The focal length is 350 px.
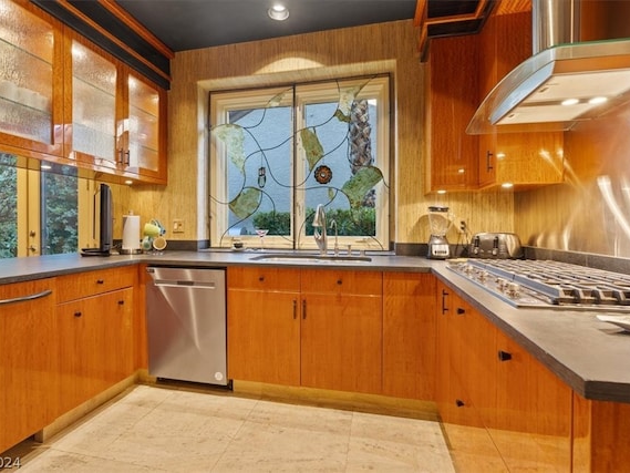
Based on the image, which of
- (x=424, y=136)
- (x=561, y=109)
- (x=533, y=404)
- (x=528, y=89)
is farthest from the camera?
(x=424, y=136)

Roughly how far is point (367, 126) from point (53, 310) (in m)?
2.40

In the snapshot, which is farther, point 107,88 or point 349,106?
point 349,106

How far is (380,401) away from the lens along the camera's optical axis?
218 centimetres

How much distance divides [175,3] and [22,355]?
2.23 m

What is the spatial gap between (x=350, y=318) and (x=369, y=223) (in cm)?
96

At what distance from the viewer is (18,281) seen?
5.13 ft

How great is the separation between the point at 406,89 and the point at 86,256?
256 cm

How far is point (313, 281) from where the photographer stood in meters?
2.17

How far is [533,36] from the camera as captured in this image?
5.24ft

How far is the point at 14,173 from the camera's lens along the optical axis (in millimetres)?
2498

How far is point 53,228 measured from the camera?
2.71m

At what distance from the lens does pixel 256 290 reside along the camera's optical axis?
2.24 metres

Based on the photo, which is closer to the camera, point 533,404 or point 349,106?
point 533,404

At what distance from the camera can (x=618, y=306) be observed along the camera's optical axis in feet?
3.29

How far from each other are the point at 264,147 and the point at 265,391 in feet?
6.32

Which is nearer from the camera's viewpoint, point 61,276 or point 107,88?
point 61,276

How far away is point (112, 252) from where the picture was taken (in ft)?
8.91

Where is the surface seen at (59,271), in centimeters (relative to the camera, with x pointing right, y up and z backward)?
(-130, -18, -177)

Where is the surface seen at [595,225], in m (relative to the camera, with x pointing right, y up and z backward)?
(1.33, 0.05, -1.72)

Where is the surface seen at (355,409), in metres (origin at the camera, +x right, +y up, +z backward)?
(0.25, -1.05, -2.16)

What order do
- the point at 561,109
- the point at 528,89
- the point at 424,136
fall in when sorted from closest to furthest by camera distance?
the point at 528,89 → the point at 561,109 → the point at 424,136

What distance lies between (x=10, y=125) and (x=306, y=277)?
1.74 metres
